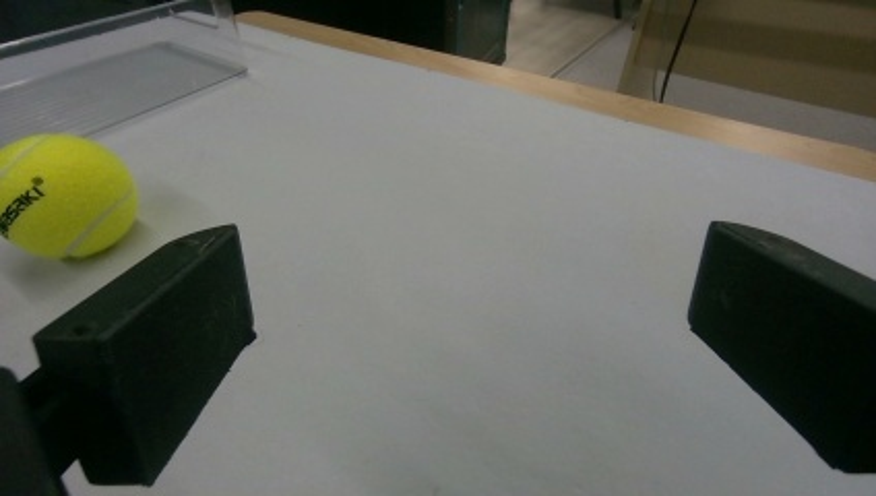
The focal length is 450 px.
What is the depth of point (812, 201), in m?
0.29
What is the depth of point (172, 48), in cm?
37.7
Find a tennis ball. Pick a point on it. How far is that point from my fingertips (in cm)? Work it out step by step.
Where the fingertips would meet: pixel (472, 273), depth ≈ 11.2 cm
Tennis ball: pixel (69, 191), depth ≈ 22.3 cm
Ahead = object depth - fingertip depth = 22.3 - 11.2 = 11.1 cm
Right of the fingertips ≈ -19.3 cm
Down from the fingertips ≈ -3.5 cm
Total distance = √(ahead² + right² + down²) = √(11.1² + (-19.3)² + (-3.5)²) = 22.5 cm
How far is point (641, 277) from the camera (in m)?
0.24
